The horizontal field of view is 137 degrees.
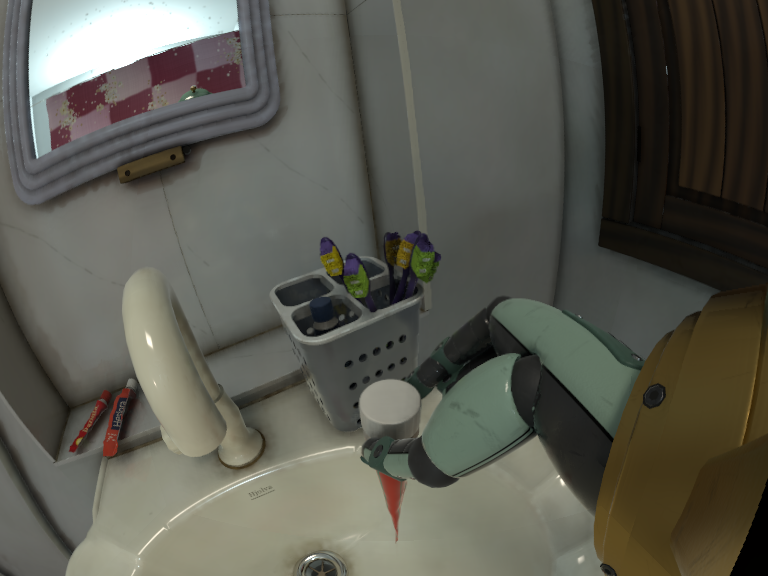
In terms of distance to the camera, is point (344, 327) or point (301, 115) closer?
point (344, 327)

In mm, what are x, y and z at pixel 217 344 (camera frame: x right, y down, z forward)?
(-237, 80, 412)

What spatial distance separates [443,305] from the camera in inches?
18.38

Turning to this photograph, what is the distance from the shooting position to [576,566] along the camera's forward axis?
0.481 ft

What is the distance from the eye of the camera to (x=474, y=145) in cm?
39.8

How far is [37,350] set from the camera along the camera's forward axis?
0.251 meters

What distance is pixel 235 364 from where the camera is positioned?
1.257 ft

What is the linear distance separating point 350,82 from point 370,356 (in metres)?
0.366

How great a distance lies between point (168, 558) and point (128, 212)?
1.251 feet

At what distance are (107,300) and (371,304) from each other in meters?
0.349

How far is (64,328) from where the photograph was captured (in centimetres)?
27.4

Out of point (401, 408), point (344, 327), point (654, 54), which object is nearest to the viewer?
point (401, 408)

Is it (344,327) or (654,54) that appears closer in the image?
(344,327)

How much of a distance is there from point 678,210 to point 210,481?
0.722 meters

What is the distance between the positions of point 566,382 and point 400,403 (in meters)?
0.086

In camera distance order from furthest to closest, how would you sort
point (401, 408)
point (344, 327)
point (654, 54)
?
point (654, 54)
point (344, 327)
point (401, 408)

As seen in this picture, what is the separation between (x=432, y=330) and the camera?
47.2cm

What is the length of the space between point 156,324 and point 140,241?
0.918 feet

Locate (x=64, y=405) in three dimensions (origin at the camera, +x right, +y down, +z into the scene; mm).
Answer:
(-469, 173, 283)

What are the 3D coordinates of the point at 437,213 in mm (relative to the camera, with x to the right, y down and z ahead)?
(69, -96, 403)

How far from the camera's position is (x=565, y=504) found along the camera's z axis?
0.200 meters

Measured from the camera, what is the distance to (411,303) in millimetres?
258
